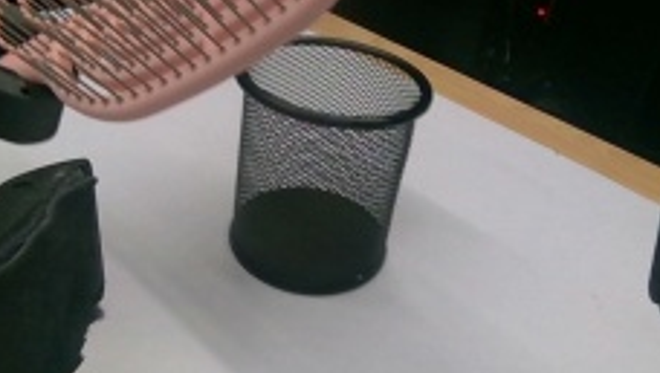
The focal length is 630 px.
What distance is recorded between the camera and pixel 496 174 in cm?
42.5

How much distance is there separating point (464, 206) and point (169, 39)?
0.261 meters

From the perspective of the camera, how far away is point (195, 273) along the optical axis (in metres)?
0.306

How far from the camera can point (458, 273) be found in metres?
0.335

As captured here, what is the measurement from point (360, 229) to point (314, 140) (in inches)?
2.25

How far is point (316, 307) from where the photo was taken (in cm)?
29.9

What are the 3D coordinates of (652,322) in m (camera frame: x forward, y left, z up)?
(0.325, -0.163, -0.069)

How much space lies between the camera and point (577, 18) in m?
1.881

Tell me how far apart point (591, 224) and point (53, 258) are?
0.369 meters

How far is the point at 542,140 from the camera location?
0.505 meters

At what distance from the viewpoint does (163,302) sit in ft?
0.945

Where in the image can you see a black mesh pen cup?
[328, 169]

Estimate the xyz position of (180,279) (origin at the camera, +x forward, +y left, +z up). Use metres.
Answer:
(0.301, 0.071, -0.044)

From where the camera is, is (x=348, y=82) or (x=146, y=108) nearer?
(x=146, y=108)

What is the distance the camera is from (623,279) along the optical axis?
1.153ft

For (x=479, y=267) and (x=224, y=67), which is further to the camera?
(x=479, y=267)

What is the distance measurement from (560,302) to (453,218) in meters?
0.077

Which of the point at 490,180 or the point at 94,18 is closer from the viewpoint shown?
the point at 94,18
